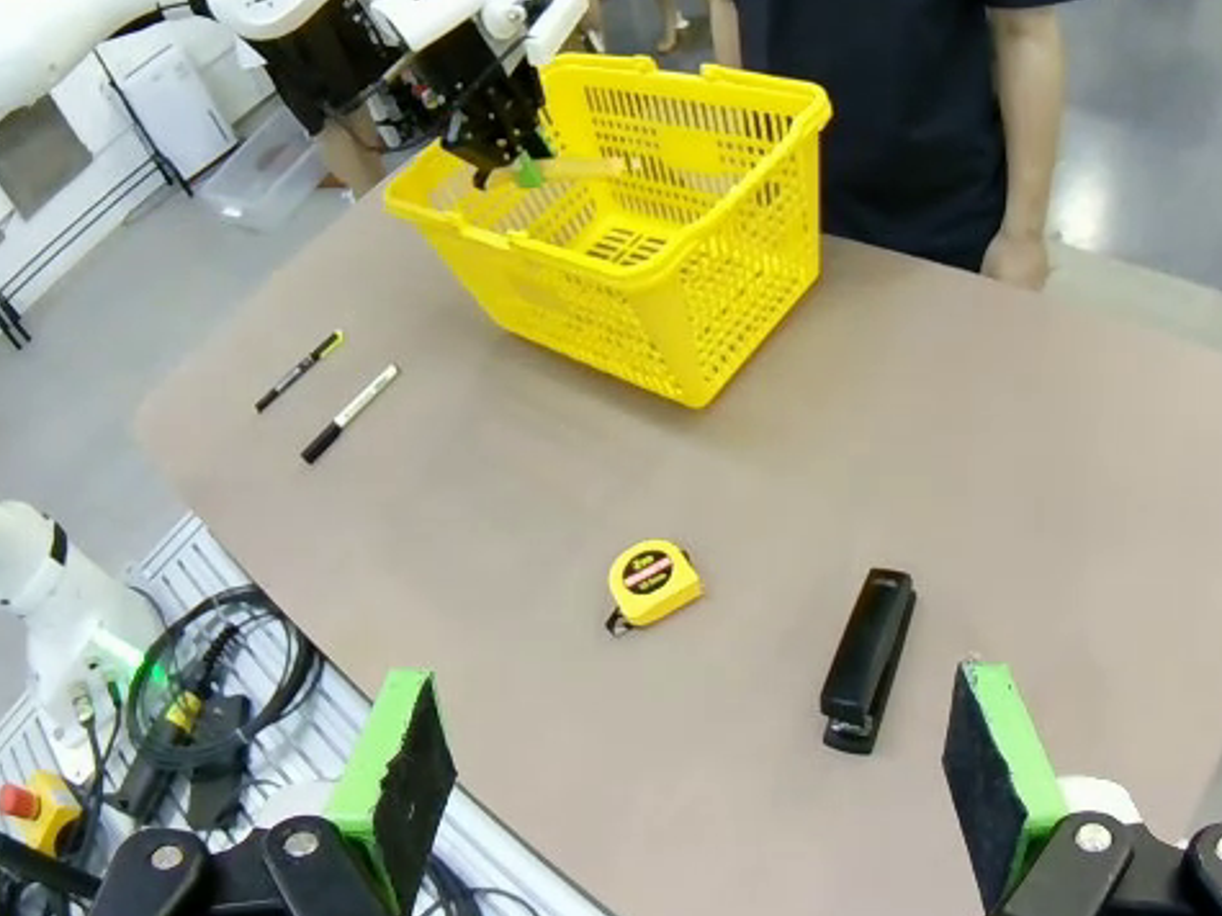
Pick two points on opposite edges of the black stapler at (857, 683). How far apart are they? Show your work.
Real size ≈ 12.0 cm
Edge pixels: (839, 750), (889, 571)
Size in pixels = √((889 − 839)² + (750 − 571)²) = 186 px
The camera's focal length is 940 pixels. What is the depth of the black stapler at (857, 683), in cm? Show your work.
Depth = focal length × real size / size in pixels = 940 × 12.0 / 186 = 60.6 cm
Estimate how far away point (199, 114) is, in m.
3.654
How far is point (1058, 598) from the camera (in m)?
0.587
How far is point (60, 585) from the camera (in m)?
0.849
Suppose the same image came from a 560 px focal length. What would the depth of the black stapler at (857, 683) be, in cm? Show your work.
Depth = focal length × real size / size in pixels = 560 × 12.0 / 186 = 36.1 cm
